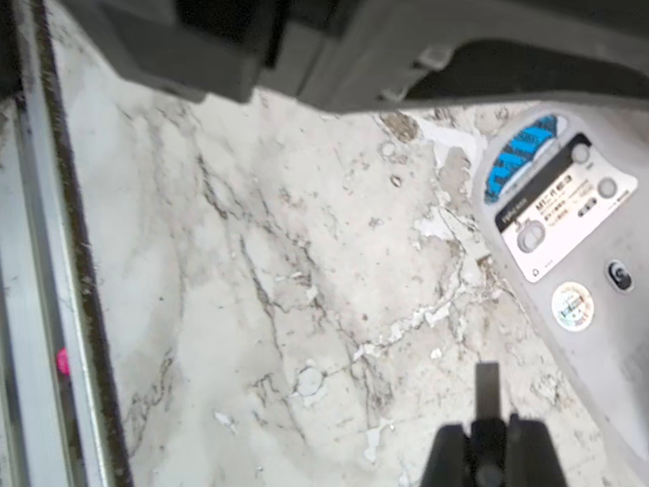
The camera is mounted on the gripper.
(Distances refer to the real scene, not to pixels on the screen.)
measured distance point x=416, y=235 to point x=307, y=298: 4.9 cm
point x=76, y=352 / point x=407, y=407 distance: 15.2 cm
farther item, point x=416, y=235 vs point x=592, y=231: point x=416, y=235
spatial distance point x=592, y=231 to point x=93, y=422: 21.9 cm
